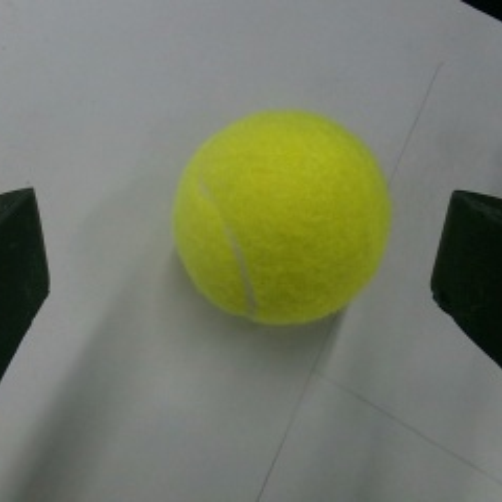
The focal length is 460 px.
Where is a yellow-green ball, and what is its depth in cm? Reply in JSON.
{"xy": [283, 218], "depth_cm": 11.4}
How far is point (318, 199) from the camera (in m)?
0.115
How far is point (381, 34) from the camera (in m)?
0.247
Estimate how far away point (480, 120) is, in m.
0.235
